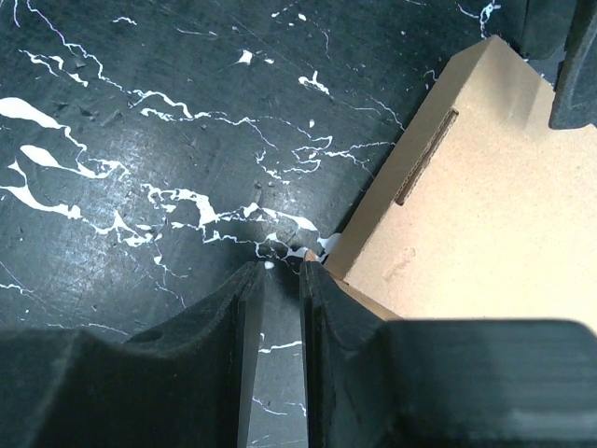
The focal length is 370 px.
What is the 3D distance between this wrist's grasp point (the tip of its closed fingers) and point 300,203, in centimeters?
4.4

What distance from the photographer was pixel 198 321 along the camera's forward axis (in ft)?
0.276

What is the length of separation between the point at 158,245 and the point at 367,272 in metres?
0.095

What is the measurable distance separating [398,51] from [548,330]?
18.4cm

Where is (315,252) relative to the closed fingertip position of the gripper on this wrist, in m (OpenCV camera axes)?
(0.016, -0.004, 0.035)

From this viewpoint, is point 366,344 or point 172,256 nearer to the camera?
point 366,344

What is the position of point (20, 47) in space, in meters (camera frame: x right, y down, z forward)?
(-0.116, -0.075, 0.152)

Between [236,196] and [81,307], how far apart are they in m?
0.085

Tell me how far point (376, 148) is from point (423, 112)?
0.029 meters

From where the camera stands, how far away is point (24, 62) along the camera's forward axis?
152 millimetres

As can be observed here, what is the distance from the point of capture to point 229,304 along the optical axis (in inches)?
3.78

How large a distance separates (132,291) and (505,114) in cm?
18.9

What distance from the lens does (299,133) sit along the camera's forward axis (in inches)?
7.03

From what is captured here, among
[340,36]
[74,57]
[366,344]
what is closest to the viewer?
[366,344]

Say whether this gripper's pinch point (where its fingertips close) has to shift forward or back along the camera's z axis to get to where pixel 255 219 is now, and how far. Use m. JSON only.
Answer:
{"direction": "forward", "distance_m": 0.028}

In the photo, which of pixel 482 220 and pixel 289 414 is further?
pixel 289 414

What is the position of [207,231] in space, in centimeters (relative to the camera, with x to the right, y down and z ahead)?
(-4.3, 0.2, 17.3)

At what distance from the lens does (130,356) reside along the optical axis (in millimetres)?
42

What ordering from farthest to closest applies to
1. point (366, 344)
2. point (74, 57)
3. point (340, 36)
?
point (340, 36) → point (74, 57) → point (366, 344)

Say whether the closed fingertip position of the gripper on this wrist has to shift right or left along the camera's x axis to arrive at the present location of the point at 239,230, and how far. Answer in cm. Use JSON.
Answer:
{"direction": "left", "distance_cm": 2.1}

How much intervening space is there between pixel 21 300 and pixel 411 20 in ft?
0.747

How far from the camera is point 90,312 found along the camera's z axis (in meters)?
0.164

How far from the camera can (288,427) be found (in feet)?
0.617

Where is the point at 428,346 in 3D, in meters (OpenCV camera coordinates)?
(0.012, 0.011, 0.033)

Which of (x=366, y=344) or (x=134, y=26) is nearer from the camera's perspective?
(x=366, y=344)

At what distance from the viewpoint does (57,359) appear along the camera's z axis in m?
0.032

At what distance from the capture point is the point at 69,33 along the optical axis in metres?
0.155
